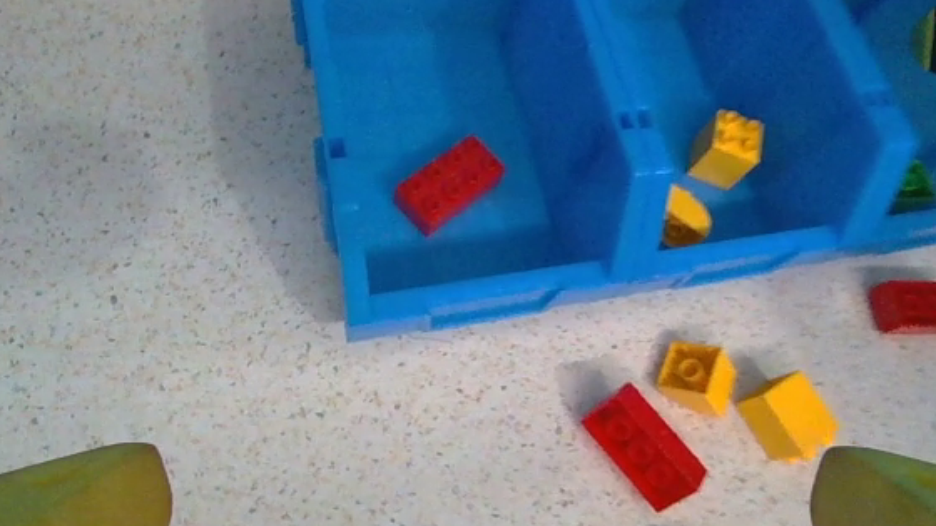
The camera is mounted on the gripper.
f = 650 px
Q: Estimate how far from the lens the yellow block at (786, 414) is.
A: About 36.4 centimetres from the camera.
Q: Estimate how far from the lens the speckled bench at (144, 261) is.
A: About 36.4 centimetres from the camera.
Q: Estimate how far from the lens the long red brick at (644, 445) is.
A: About 34.8 centimetres from the camera.
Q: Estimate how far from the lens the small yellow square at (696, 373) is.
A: About 38.4 centimetres from the camera.
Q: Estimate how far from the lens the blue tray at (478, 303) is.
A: About 33.7 centimetres from the camera.
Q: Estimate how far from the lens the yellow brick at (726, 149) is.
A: About 41.9 centimetres from the camera.
